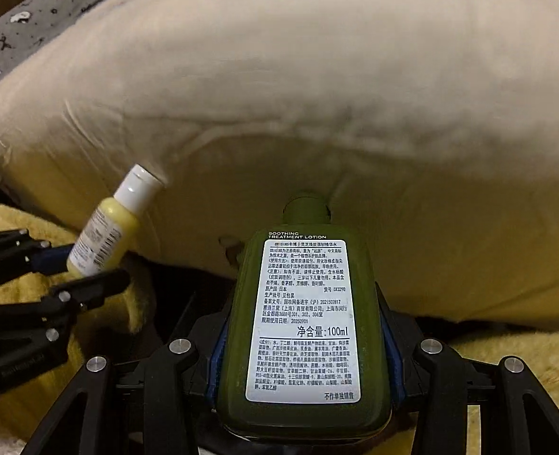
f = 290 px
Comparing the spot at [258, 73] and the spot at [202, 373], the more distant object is the spot at [258, 73].
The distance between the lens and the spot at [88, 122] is six inches.
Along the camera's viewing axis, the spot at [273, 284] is four inches out.
